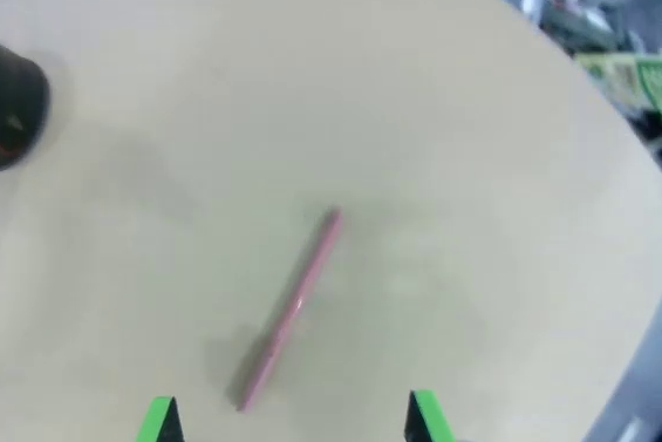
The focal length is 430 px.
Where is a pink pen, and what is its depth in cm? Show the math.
Location: (267, 361)
Endpoints: (245, 411), (340, 211)
Apparent size = sqrt((340 - 245)**2 + (411 - 211)**2) = 221 px
Actual size ~ 13.9 cm
Distance = focal length * actual size / apparent size = 430 * 13.9 / 221 = 27.0 cm
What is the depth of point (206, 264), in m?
0.254
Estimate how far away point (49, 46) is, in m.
0.224
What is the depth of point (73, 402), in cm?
26.1
